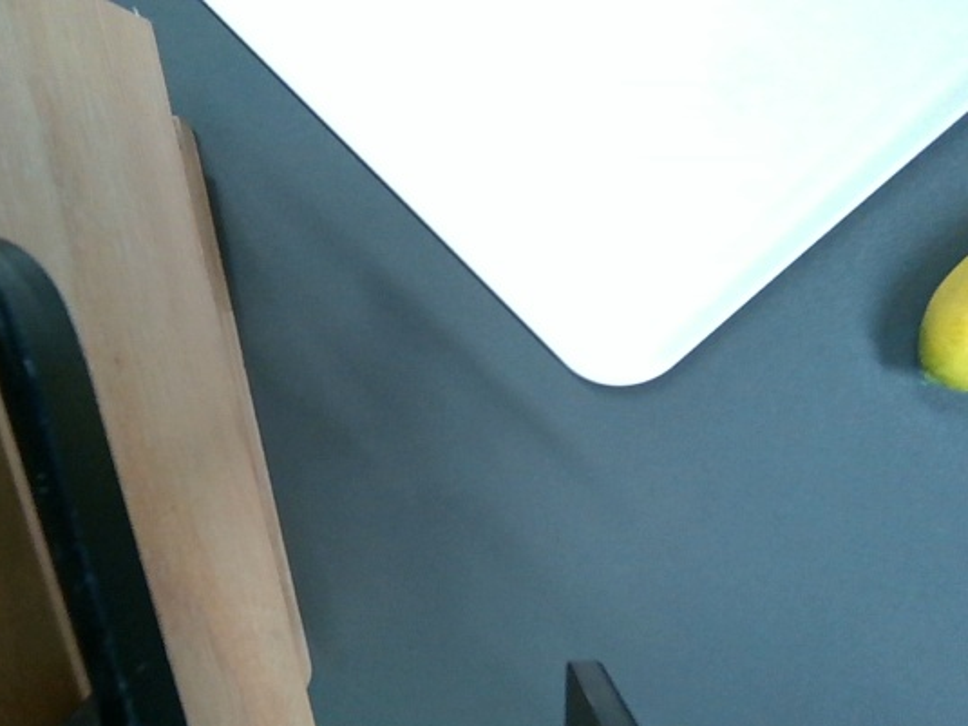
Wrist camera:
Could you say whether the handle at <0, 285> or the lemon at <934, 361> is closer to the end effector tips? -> The handle.
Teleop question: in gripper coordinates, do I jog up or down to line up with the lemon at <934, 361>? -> Up.
